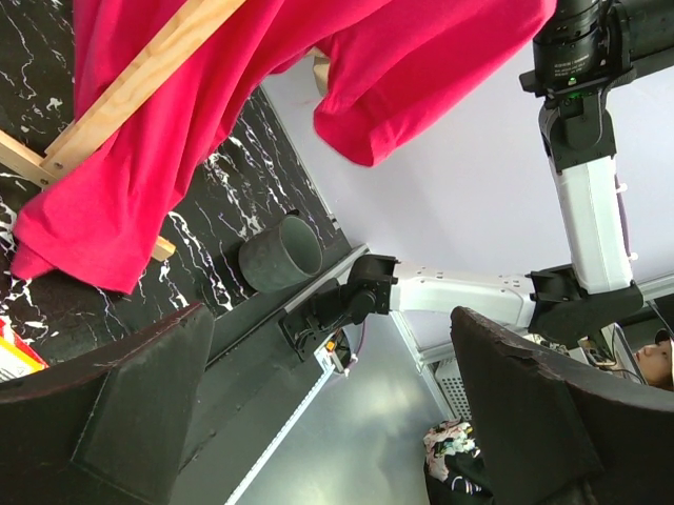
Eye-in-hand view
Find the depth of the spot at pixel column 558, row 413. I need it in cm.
8.1 cm.
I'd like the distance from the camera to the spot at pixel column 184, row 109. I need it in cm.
34.2 cm.
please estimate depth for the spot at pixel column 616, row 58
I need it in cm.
38.4 cm.
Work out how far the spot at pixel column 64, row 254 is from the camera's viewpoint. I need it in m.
0.349 m.
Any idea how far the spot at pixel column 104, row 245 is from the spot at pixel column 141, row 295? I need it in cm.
7.9 cm.
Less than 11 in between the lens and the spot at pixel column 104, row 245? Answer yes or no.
No.
